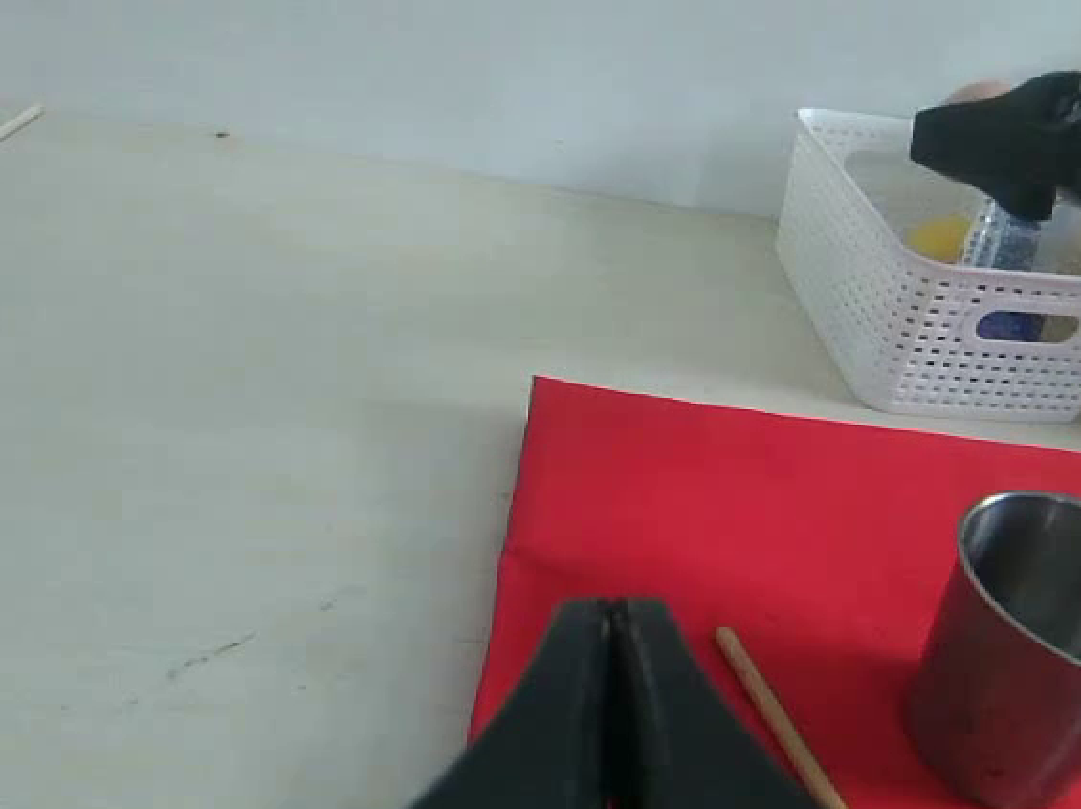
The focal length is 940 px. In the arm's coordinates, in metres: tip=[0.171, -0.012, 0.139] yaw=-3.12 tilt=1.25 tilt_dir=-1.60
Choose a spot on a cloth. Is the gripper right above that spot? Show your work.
Cloth: pixel (789, 530)
Going straight down, the gripper lands: below the picture
Error right in the picture ≈ 0.098 m
Error up in the picture ≈ 0.198 m
Picture right, in the arm's axes = (cos(yaw), sin(yaw)) = (cos(-3.12), sin(-3.12)) = (-1.000, -0.022)
Picture up, in the arm's axes = (-sin(yaw), cos(yaw)) = (0.022, -1.000)
Move = error right × picture right + error up × picture up = 0.098 × (-1.000, -0.022) + 0.198 × (0.022, -1.000) = (-0.094, -0.200) m
New position = tip + move = (0.171, -0.012) + (-0.094, -0.200) = (0.077, -0.212) m
Length of the move = √((-0.094)² + (-0.200)²) = 0.221 m
Lined up (within 0.02 m)? 0.221 ≥ 0.02, so no
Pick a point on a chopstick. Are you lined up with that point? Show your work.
Chopstick: pixel (775, 716)
Going straight down, the gripper lands: below the picture
Error right in the picture ≈ 0.078 m
Error up in the picture ≈ 0.108 m
Picture right, in the arm's axes = (cos(yaw), sin(yaw)) = (cos(-3.12), sin(-3.12)) = (-1.000, -0.022)
Picture up, in the arm's axes = (-sin(yaw), cos(yaw)) = (0.022, -1.000)
Move = error right × picture right + error up × picture up = 0.078 × (-1.000, -0.022) + 0.108 × (0.022, -1.000) = (-0.076, -0.110) m
New position = tip + move = (0.171, -0.012) + (-0.076, -0.110) = (0.095, -0.122) m
Length of the move = √((-0.076)² + (-0.110)²) = 0.134 m
Lined up (within 0.02 m)? 0.134 ≥ 0.02, so no
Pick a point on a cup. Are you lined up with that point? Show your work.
Cup: pixel (1074, 620)
Going straight down, the gripper lands: below the picture
Error right in the picture ≈ 0.176 m
Error up in the picture ≈ 0.131 m
Picture right, in the arm's axes = (cos(yaw), sin(yaw)) = (cos(-3.12), sin(-3.12)) = (-1.000, -0.022)
Picture up, in the arm's axes = (-sin(yaw), cos(yaw)) = (0.022, -1.000)
Move = error right × picture right + error up × picture up = 0.176 × (-1.000, -0.022) + 0.131 × (0.022, -1.000) = (-0.173, -0.135) m
New position = tip + move = (0.171, -0.012) + (-0.173, -0.135) = (-0.002, -0.147) m
Length of the move = √((-0.173)² + (-0.135)²) = 0.219 m
Lined up (within 0.02 m)? 0.219 ≥ 0.02, so no
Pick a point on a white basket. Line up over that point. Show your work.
White basket: pixel (894, 314)
Going straight down, the gripper lands: below the picture
Error right in the picture ≈ 0.158 m
Error up in the picture ≈ 0.316 m
Picture right, in the arm's axes = (cos(yaw), sin(yaw)) = (cos(-3.12), sin(-3.12)) = (-1.000, -0.022)
Picture up, in the arm's axes = (-sin(yaw), cos(yaw)) = (0.022, -1.000)
Move = error right × picture right + error up × picture up = 0.158 × (-1.000, -0.022) + 0.316 × (0.022, -1.000) = (-0.151, -0.319) m
New position = tip + move = (0.171, -0.012) + (-0.151, -0.319) = (0.020, -0.331) m
Length of the move = √((-0.151)² + (-0.319)²) = 0.353 m
Lined up to begin with (within 0.02 m)? 0.353 ≥ 0.02, so no
